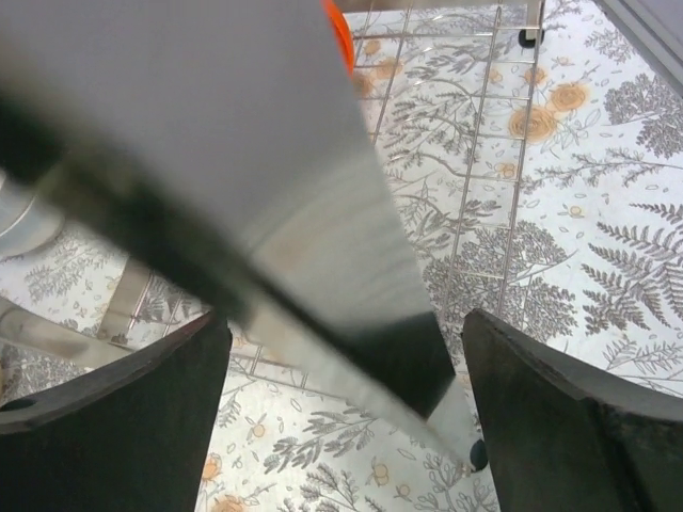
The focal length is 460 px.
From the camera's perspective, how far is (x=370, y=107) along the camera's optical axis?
1.514ft

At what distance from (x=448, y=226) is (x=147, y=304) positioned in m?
0.285

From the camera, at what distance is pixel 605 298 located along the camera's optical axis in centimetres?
32.6

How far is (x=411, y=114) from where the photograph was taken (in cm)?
44.4

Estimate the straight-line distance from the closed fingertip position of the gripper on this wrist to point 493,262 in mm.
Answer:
242

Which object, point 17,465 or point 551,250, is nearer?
point 17,465

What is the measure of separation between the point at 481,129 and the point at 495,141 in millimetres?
18

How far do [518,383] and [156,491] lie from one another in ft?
0.261

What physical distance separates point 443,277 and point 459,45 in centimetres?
25.3

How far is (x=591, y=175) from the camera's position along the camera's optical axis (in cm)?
36.8

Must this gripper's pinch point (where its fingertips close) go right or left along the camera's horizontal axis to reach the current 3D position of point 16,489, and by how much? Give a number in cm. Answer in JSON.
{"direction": "left", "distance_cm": 4.2}

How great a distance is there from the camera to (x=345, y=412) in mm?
344

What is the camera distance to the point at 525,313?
13.28 inches

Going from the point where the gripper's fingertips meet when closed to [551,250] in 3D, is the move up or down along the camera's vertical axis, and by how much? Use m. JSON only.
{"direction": "up", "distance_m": 0.025}

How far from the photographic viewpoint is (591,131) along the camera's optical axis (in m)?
0.384

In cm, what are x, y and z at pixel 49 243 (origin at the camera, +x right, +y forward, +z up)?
(-31.9, 50.6, 1.3)

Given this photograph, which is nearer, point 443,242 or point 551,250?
point 551,250

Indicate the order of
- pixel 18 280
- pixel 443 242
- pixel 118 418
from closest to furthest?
pixel 118 418
pixel 443 242
pixel 18 280

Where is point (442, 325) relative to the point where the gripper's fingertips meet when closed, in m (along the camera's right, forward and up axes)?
(0.075, 0.202, -0.033)

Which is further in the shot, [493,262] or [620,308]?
[493,262]

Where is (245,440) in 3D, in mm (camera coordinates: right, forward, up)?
(-74, 356, -143)

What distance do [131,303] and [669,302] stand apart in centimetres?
44.7

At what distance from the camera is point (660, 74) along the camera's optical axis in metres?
0.390

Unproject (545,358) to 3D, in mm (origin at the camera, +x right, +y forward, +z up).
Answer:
(44, 97, -22)

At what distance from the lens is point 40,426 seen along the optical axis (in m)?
0.060

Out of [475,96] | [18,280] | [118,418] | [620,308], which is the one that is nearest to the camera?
[118,418]

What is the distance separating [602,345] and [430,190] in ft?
0.593
